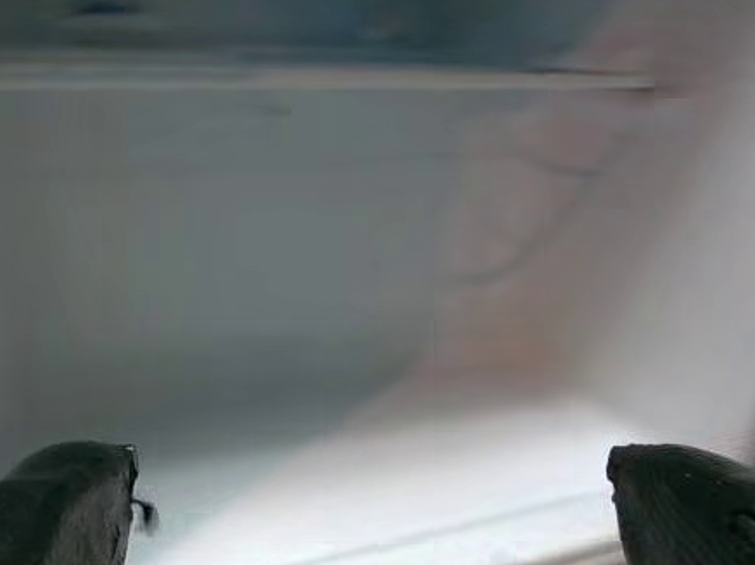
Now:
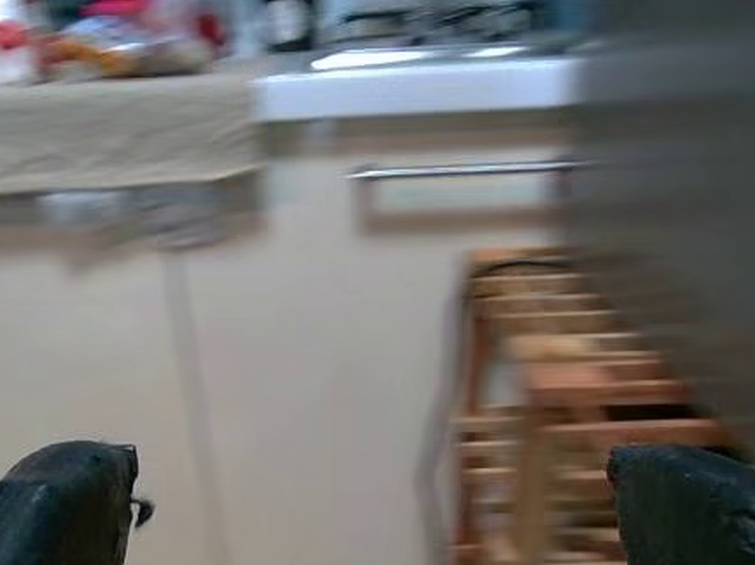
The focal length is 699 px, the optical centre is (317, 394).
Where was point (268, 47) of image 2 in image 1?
out of view
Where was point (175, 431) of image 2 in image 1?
out of view
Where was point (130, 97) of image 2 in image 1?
out of view
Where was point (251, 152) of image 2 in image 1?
out of view
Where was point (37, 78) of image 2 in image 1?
out of view
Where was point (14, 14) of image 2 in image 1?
out of view
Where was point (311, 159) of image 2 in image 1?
out of view
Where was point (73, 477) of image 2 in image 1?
on the gripper
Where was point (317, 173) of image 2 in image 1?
out of view
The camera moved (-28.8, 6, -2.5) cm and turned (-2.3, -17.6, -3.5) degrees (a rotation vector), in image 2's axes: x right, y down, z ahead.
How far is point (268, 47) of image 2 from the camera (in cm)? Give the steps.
Same point in image 1: out of view, so can't triangulate
Depth by eye ~ 99.1 cm
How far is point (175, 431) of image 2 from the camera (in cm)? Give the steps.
Same point in image 1: out of view, so can't triangulate
Depth by eye ~ 80.2 cm
